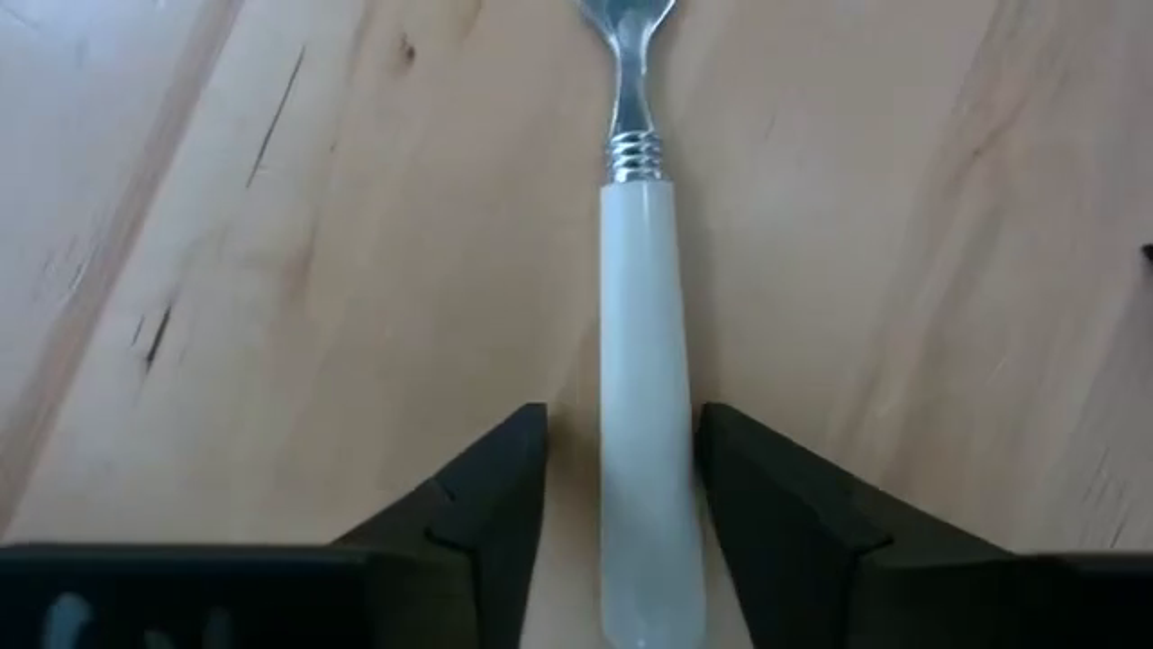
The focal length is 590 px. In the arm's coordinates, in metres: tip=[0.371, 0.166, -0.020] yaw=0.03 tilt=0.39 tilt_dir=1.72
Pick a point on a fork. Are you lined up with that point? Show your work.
Fork: at (651, 525)
Going straight down, the gripper lands at: (634, 431)
Gap right in the image ≈ 0.002 m
Gap up in the image ≈ -0.011 m
Image right, in the arm's axes = (cos(yaw), sin(yaw)) = (cos(0.03), sin(0.03)) = (1.000, 0.030)
Image up, in the arm's axes = (-sin(yaw), cos(yaw)) = (-0.030, 1.000)
Move = gap right * image right + gap up * image up = 0.002 * (1.000, 0.030) + (-0.011) * (-0.030, 1.000) = (0.002, -0.011) m
Goal = tip + move = (0.371, 0.166) + (0.002, -0.011) = (0.373, 0.155) m
Distance to move = sqrt(0.002^2 + (-0.011)^2) = 0.011 m
Lined up (within 0.02 m)? 0.011 < 0.02, so yes
